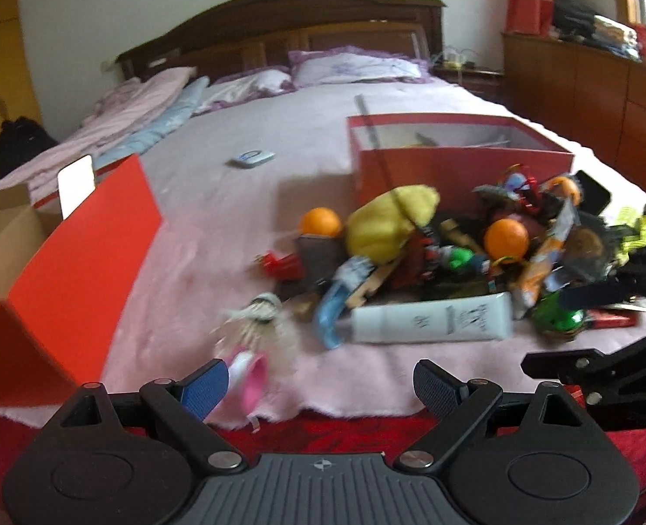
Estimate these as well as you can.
The camera is separated from the spot at (184,57) by 63 in.
The camera depth at the red box at (459,162) is 12 in.
The actual distance between the spot at (182,304) and the red box at (459,162) is close to 12 in.
